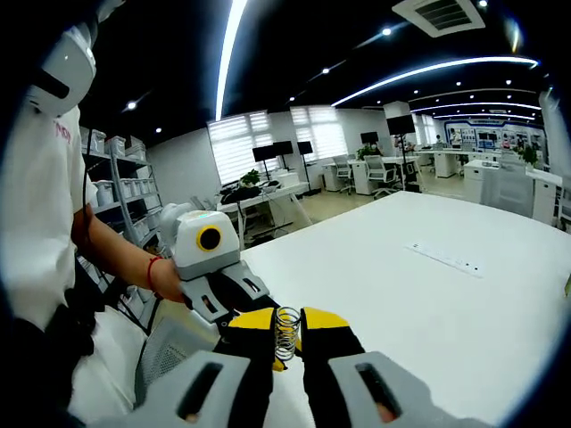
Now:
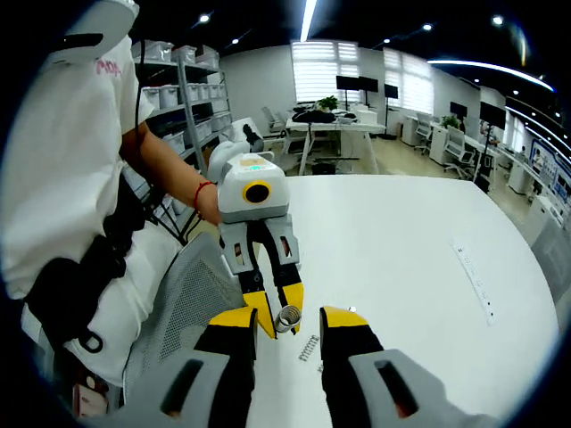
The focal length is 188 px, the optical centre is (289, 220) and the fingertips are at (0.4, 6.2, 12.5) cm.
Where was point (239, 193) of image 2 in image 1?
[193, 242]
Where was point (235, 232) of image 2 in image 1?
[197, 286]
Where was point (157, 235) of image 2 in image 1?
[121, 321]
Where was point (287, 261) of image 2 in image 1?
[258, 295]
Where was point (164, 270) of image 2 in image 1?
[136, 358]
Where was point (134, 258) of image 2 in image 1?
[101, 337]
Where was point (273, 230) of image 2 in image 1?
[234, 276]
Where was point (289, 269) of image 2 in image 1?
[263, 301]
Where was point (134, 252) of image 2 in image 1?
[99, 332]
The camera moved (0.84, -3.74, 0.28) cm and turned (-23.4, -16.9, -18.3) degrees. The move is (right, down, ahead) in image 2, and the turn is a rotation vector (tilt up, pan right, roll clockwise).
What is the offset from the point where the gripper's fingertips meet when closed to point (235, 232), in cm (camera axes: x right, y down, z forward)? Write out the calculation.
Same point in image 1: (197, 286)
Lens distortion: too large to triangulate
Depth by eye ≈ 19.7 cm
Right of the camera ≈ -5.9 cm
Down from the camera ≈ 1.2 cm
From the fingertips = (right, down, depth) - fingertips = (-5.9, 1.2, 19.7) - (0.4, 6.2, 12.5) = (-6.3, -5.0, 7.2) cm
Is that point where the fingertips would close? no
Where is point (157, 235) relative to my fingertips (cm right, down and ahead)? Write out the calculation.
Same point in image 1: (121, 321)
Lens distortion: too large to triangulate
Depth by eye ≈ 23.7 cm
Right of the camera ≈ -20.4 cm
Down from the camera ≈ 2.3 cm
From the fingertips = (right, down, depth) - fingertips = (-20.4, 2.3, 23.7) - (0.4, 6.2, 12.5) = (-20.8, -3.9, 11.2) cm
Is that point where the fingertips would close? no
